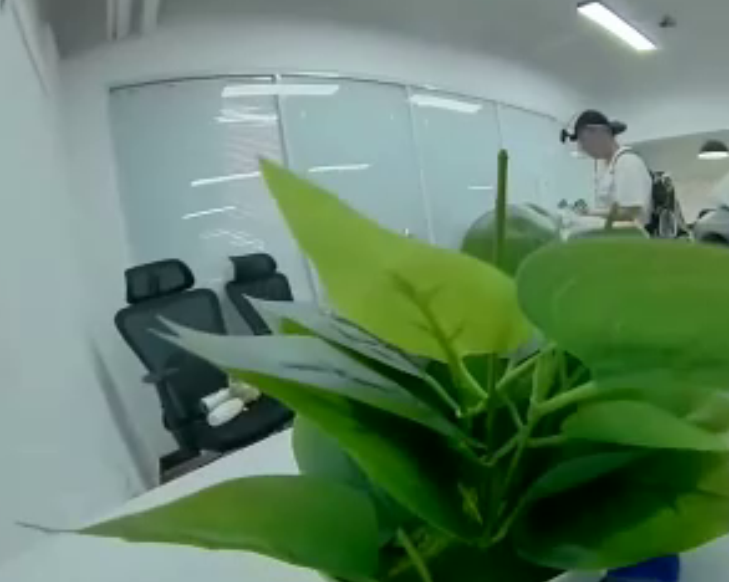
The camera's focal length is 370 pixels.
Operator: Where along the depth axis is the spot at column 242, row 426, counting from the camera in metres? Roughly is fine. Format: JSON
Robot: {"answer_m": 1.5}
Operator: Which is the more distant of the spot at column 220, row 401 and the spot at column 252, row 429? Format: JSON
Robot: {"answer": "spot at column 220, row 401"}
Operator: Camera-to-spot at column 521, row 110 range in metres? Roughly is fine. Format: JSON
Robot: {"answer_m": 3.8}
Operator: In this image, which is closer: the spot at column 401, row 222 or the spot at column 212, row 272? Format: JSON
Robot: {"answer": "spot at column 212, row 272"}
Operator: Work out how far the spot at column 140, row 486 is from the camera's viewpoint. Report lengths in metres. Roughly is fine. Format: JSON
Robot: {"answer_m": 1.6}
